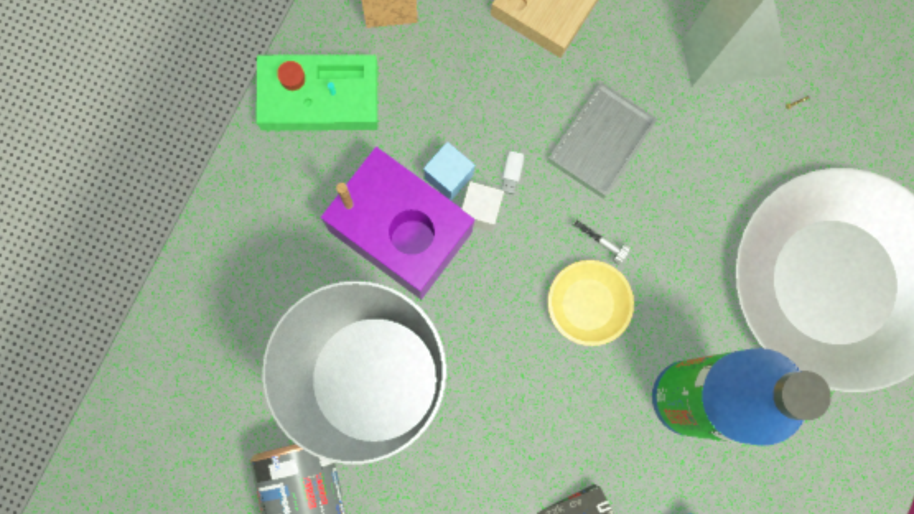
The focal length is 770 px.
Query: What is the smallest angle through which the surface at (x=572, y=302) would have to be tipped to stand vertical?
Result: 89 degrees.
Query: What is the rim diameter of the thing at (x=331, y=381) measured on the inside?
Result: 114 mm.
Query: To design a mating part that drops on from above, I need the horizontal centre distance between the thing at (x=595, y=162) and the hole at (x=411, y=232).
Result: 196 mm.
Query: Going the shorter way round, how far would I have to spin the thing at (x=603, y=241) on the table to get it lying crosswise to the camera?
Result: 35 degrees.
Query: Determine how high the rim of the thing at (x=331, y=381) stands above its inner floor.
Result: 175 mm.
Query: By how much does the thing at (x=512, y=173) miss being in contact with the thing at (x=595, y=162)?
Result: 22 mm.
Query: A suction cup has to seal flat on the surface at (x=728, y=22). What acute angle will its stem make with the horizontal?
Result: 0 degrees.
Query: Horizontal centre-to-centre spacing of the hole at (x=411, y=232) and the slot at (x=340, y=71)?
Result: 165 mm.
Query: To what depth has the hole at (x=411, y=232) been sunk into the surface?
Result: 41 mm.
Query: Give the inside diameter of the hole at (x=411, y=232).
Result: 38 mm.
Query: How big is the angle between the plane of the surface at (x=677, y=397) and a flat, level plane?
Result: 90 degrees.
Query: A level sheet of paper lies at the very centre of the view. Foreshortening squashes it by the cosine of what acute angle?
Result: 11 degrees.
